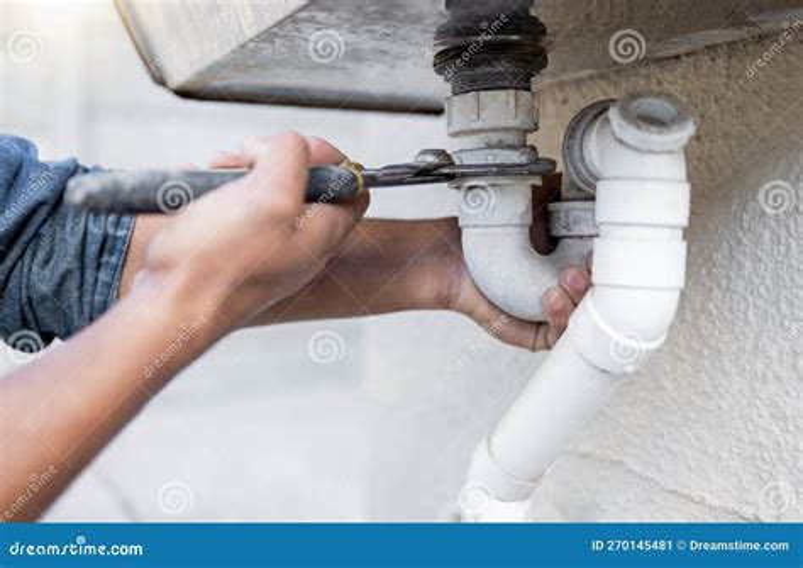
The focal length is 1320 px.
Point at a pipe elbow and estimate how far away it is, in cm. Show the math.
Location: (510, 248)
Opposite edges: (471, 183), (542, 319)
Size in the image = sqrt((542 - 471)^2 + (319 - 183)^2) = 153 px
True size ≈ 8.7 cm
Distance = focal length * true size / size in the image = 1320 * 8.7 / 153 = 75.1 cm
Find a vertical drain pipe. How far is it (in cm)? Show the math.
Location: (614, 299)
Opposite edges: (512, 519), (675, 102)
Size in the image = sqrt((675 - 512)^2 + (519 - 102)^2) = 448 px
True size ≈ 22.9 cm
Distance = focal length * true size / size in the image = 1320 * 22.9 / 448 = 67.5 cm
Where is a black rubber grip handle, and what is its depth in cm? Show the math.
Location: (190, 187)
Opposite edges: (65, 194), (359, 180)
Size in the image = sqrt((359 - 65)^2 + (194 - 180)^2) = 294 px
True size ≈ 13.0 cm
Distance = focal length * true size / size in the image = 1320 * 13.0 / 294 = 58.4 cm
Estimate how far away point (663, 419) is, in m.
0.842
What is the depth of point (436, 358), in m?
1.109
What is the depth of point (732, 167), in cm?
77.6
